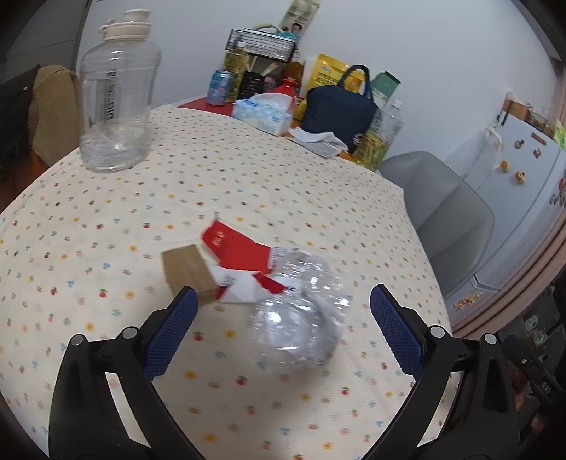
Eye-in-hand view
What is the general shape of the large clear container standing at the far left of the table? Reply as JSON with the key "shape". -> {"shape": "cylindrical"}
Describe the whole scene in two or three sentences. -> A table with a small, colourful dotted pattern fills most of the view, and dark gripper fingers reach in from the bottom. A brown block, a red-and-white wrapper and a clear plastic item lie near the middle, with a jar, bag, bottles and packets farther back. Behind the table are a pale wall, a grey chair and a fridge with magnets.
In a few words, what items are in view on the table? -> Clear jar, drink can, navy bag, bottles, packets, tissues, brown block, red-and-white wrapper, clear plastic item
what depth is the grey chair at (442, 212) at
Answer in inches. Return JSON. -> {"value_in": 22.3}
For the log: distance between the torn red-and-white wrapper at (241, 258) and the grey chair at (442, 212)? Answer in inches. Return JSON. -> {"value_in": 26.2}
